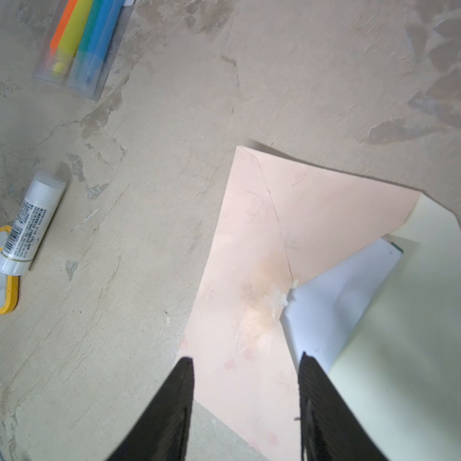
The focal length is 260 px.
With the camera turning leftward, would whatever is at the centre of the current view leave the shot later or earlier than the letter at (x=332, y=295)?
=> Later.
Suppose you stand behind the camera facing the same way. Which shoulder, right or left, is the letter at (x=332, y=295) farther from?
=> Left.
